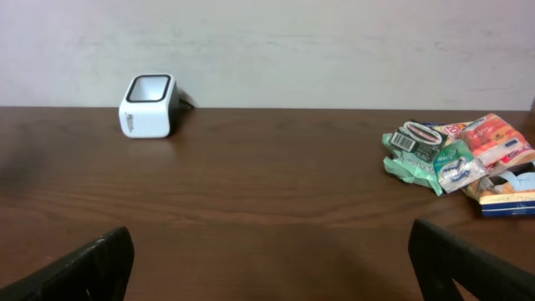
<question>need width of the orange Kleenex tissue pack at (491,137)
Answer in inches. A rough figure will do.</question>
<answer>2</answer>
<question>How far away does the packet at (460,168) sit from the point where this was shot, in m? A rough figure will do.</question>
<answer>0.35</answer>
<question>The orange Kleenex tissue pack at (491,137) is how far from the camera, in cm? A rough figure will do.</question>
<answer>36</answer>
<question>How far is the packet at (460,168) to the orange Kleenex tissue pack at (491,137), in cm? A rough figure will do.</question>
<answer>6</answer>
